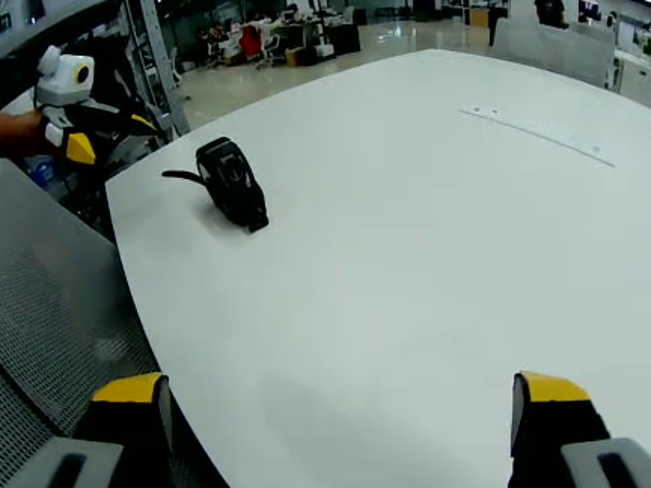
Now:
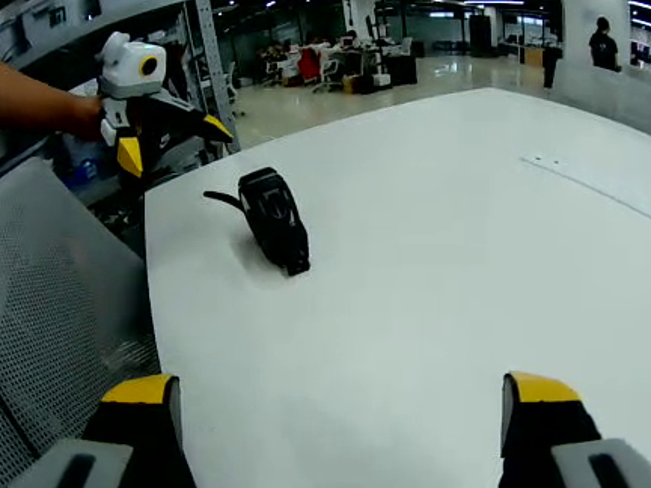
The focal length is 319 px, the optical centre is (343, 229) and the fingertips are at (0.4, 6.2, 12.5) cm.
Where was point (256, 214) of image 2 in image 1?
[216, 180]
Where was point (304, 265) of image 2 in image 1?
[263, 220]
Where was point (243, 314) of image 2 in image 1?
[211, 281]
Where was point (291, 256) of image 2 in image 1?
[250, 215]
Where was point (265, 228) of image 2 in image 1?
[225, 192]
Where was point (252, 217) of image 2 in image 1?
[212, 184]
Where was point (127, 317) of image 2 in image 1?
[110, 302]
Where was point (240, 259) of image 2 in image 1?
[203, 226]
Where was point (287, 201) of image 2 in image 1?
[242, 164]
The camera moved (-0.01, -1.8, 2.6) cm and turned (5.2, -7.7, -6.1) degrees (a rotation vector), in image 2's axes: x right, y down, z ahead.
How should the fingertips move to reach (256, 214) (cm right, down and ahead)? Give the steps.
Same point in image 1: (216, 180)
Lens distortion: too large to triangulate
Depth ≈ 30.0 cm
Right of the camera ≈ -8.4 cm
Down from the camera ≈ -1.4 cm
Offset = (right, down, depth) − fingertips = (-8.4, -1.4, 30.0) − (0.4, 6.2, 12.5) = (-8.8, -7.6, 17.5) cm
Between the fingers? no
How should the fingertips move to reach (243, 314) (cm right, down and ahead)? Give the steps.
Same point in image 1: (211, 281)
Lens distortion: too large to triangulate
Depth ≈ 27.0 cm
Right of the camera ≈ -9.0 cm
Down from the camera ≈ 7.6 cm
Offset = (right, down, depth) − fingertips = (-9.0, 7.6, 27.0) − (0.4, 6.2, 12.5) = (-9.4, 1.4, 14.5) cm
Between the fingers? no
